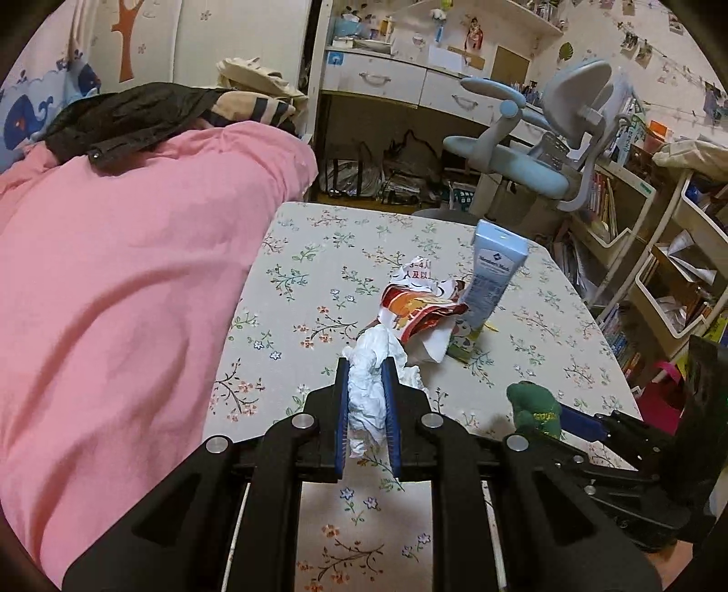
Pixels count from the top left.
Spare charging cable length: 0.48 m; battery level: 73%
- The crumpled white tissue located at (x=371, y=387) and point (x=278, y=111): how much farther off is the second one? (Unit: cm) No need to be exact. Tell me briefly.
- Looks like 49 centimetres.
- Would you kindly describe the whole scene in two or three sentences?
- Two black gripper arms reach over a pale floral surface, one holding a crumpled white tissue and the other a small green item. A crumpled wrapper and a light blue carton are on the surface, and pink fabric covers something to the left. Behind are a desk, a blue-grey chair and shelves filled with books and papers.
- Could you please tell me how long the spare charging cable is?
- The spare charging cable is 0.48 m long.
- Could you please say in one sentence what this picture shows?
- A black gripper holds a crumpled white tissue over a flower-patterned surface, with a wrapper and a carton nearby in a cluttered room.
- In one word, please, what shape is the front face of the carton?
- Rectangular
